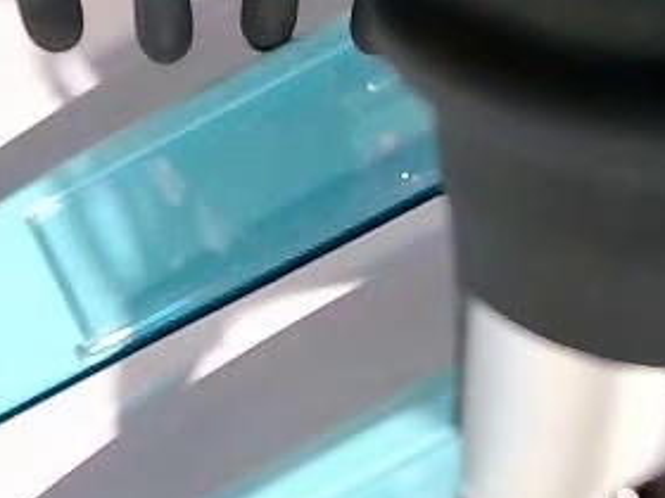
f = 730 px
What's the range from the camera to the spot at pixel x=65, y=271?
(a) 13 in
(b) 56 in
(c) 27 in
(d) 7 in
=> d
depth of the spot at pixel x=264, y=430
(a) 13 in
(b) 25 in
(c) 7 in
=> c
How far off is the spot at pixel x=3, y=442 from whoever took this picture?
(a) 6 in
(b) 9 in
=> a
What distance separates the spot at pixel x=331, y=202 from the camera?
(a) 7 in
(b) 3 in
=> a
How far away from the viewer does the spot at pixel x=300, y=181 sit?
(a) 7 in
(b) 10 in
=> a
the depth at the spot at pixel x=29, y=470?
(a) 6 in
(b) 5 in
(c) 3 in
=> a
